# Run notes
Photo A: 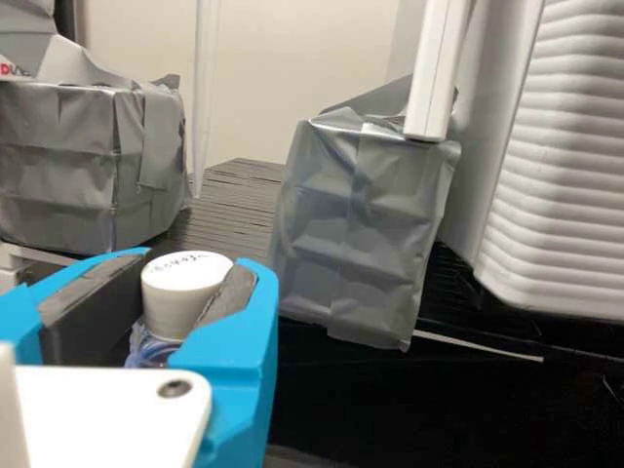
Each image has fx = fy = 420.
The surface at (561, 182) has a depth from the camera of 19.1 cm.
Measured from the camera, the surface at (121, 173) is 28.7 cm away.
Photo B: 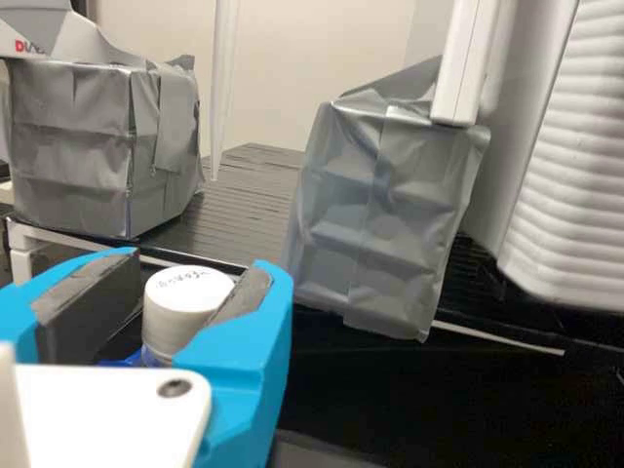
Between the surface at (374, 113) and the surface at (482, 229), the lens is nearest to the surface at (374, 113).
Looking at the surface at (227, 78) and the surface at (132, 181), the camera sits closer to the surface at (227, 78).
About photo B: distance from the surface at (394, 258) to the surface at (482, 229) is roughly 6.5 cm
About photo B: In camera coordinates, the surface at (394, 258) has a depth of 23.4 cm.
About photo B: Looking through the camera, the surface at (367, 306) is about 24.8 cm away.
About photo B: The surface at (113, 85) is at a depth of 26.6 cm.
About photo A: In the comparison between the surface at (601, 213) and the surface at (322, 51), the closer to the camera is the surface at (601, 213).
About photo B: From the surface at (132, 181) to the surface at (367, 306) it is 17.4 cm.
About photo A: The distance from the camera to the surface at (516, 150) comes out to 21.1 cm.
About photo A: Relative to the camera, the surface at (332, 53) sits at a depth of 77.1 cm.
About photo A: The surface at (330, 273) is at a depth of 24.7 cm.
